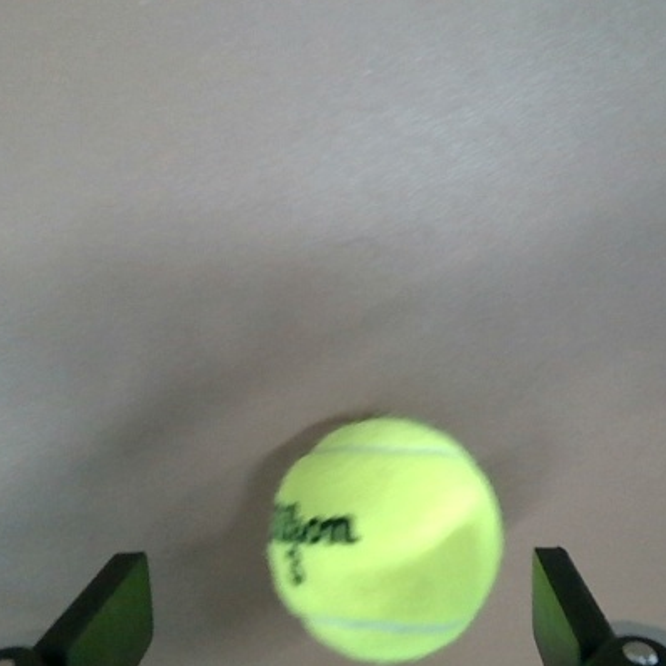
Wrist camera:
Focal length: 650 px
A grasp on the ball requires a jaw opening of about 66 mm.
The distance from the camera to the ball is 170 mm.
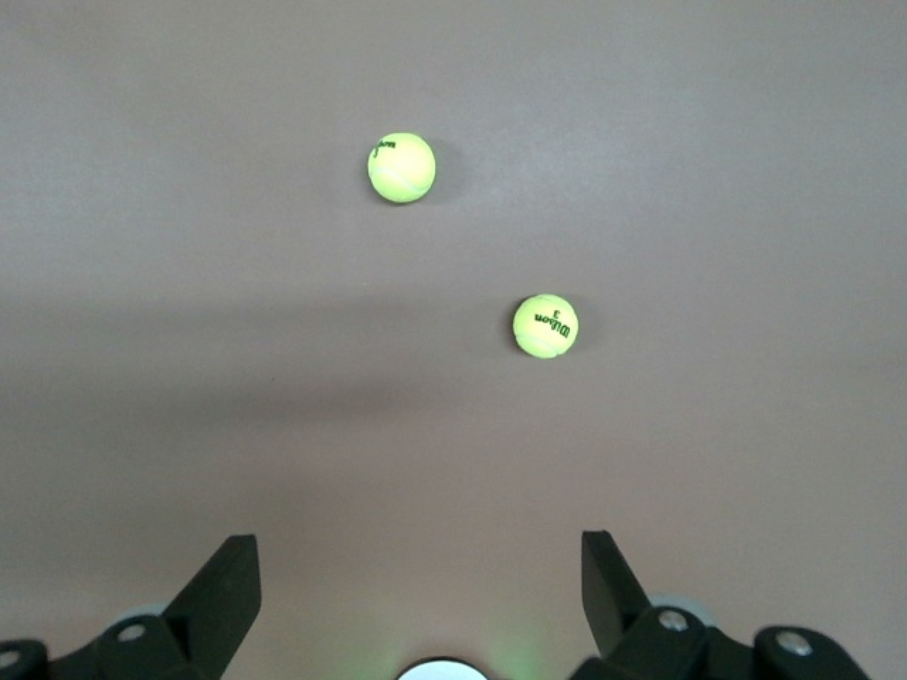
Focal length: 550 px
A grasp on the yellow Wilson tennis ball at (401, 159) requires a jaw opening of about 65 mm.
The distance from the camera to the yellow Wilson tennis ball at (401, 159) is 527 mm.
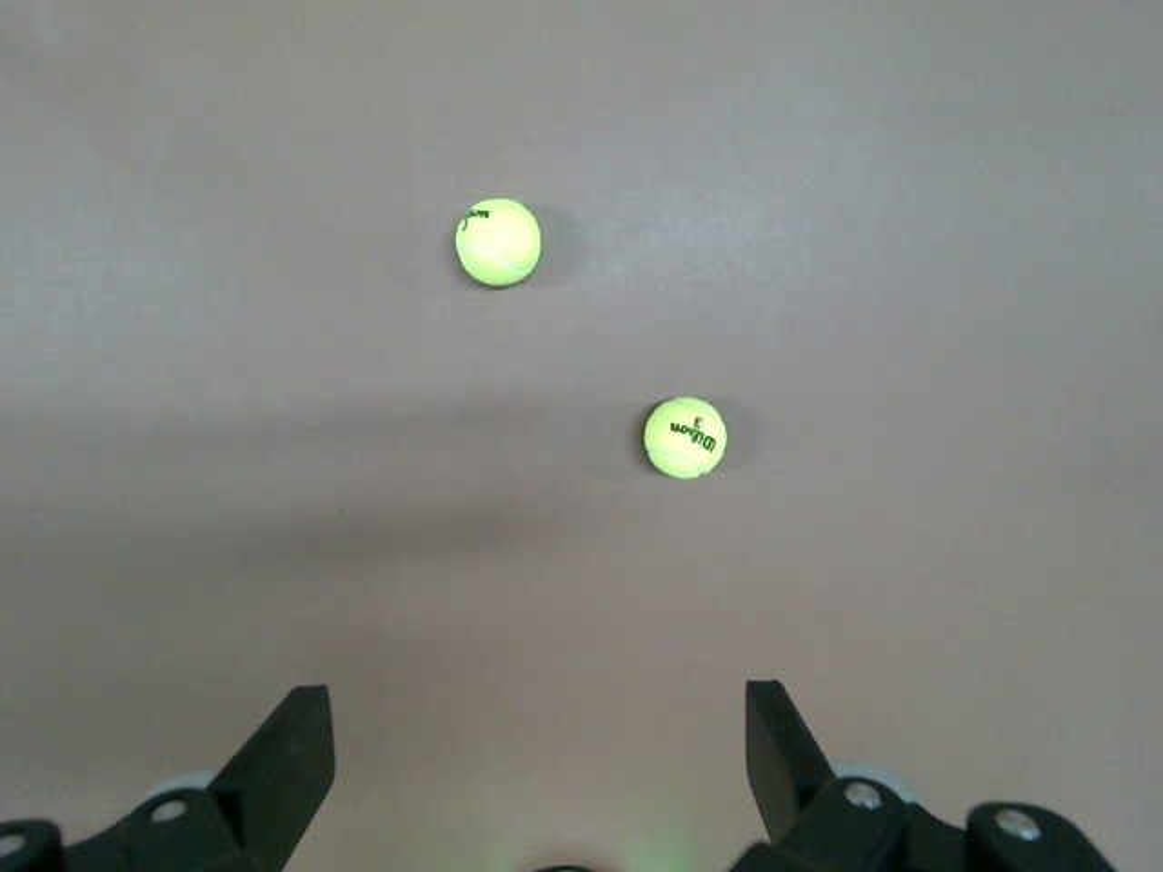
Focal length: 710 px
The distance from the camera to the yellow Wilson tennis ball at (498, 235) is 538 mm.
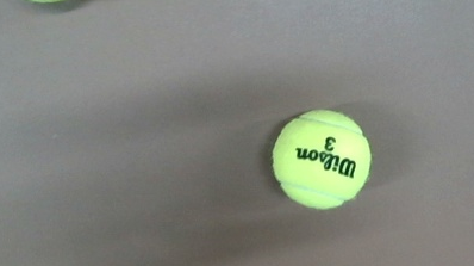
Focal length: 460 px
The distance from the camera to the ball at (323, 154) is 297 mm.
